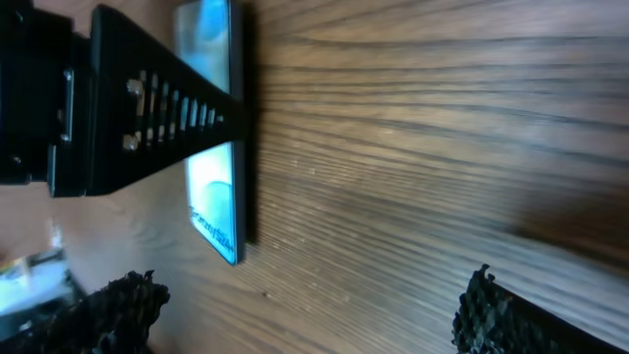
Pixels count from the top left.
- distance from fingertips to the phone?
[A] 16 cm
[B] 4 cm
[C] 2 cm
[D] 8 cm
- A
